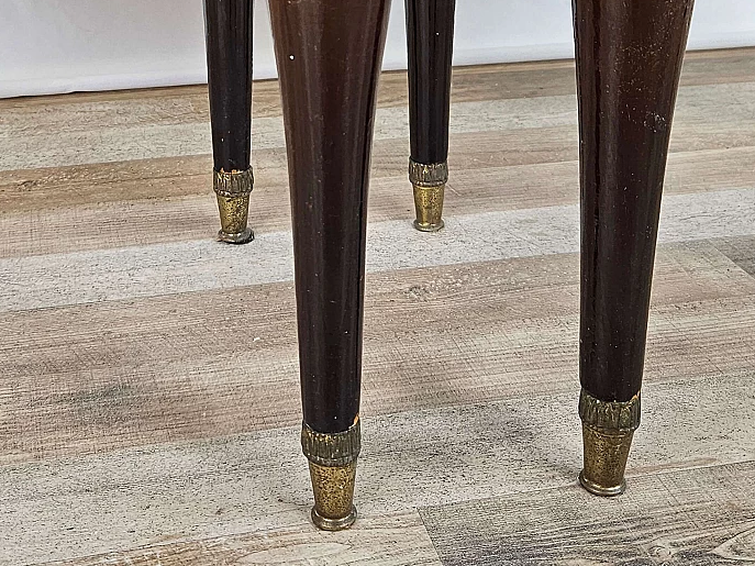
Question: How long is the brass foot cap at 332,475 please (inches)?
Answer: approximately 1.4 in

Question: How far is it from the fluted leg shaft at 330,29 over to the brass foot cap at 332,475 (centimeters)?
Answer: approximately 17.4 cm

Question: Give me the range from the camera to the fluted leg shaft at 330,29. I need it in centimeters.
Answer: approximately 63.2 cm

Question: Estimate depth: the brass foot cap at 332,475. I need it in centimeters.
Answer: approximately 69.2 cm

